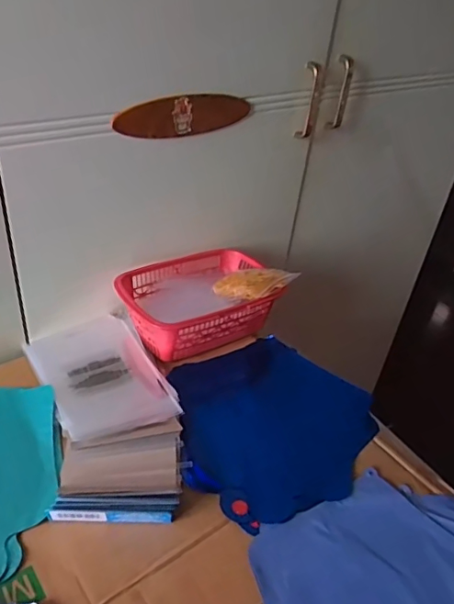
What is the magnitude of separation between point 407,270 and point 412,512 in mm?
912

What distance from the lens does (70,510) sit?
476 millimetres

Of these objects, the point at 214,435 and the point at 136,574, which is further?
the point at 214,435

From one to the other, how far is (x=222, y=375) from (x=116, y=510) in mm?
230

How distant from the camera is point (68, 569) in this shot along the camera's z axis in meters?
0.45

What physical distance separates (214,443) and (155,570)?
0.15 meters

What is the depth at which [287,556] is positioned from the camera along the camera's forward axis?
48.4cm

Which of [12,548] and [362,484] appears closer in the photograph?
[12,548]

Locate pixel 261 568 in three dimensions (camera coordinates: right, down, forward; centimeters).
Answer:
(3.1, 24.2, 47.1)

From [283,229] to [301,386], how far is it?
313 mm

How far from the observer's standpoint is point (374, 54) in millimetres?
1169

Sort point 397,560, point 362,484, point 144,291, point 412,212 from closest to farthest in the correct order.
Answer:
point 397,560 < point 362,484 < point 144,291 < point 412,212

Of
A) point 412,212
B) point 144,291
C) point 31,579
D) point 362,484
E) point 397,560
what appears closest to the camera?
point 31,579

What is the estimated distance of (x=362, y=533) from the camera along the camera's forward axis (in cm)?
51.5

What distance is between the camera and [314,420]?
611mm

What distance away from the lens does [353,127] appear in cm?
86.4

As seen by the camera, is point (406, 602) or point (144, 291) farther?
point (144, 291)

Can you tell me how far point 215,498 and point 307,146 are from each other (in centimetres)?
53.2

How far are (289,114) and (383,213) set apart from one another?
64.5 cm

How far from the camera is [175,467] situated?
0.54m

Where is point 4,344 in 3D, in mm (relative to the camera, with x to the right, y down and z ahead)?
(-297, 57, 676)

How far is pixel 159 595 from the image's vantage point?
0.44 meters

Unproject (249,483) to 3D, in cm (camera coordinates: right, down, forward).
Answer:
(2.3, 18.9, 54.1)
